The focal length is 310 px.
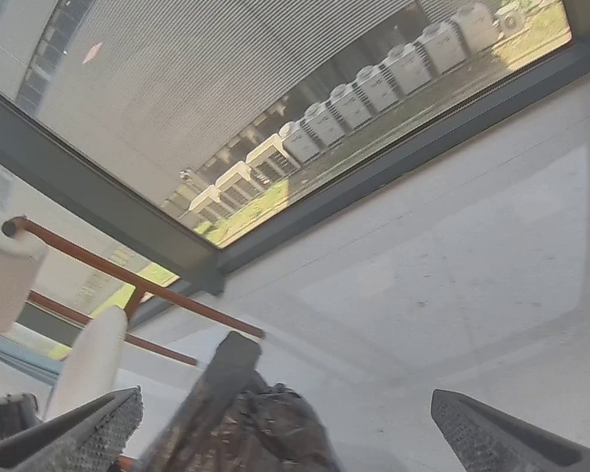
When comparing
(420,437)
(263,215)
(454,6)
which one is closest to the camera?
(420,437)

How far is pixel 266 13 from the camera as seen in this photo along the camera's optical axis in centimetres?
61.0

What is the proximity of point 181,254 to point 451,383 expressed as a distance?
0.877 m

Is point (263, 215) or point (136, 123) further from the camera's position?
point (263, 215)

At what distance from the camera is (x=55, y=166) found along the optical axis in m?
0.789

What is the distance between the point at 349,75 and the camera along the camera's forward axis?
717mm

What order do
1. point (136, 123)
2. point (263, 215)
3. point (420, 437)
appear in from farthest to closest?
point (263, 215) > point (136, 123) > point (420, 437)

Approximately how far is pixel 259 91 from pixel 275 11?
20.4cm

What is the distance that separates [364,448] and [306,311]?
0.336 metres

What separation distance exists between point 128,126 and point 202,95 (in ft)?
0.836

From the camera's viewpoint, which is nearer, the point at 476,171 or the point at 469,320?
the point at 469,320

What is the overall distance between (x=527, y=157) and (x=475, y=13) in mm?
369

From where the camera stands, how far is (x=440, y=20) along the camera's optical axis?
59.4cm

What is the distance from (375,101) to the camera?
0.769 m

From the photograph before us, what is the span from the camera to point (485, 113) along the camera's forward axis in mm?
611

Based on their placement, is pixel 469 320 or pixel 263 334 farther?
pixel 263 334

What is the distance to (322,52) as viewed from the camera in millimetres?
675

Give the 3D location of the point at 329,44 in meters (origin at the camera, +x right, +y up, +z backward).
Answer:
(0.082, 0.456, -0.659)

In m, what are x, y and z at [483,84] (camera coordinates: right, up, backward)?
(0.453, 0.368, -0.624)

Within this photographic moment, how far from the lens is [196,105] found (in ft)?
2.549

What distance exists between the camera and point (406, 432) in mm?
450

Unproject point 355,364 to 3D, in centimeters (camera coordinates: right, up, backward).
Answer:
(12.1, -25.6, -57.3)

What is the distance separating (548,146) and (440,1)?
1.321 ft
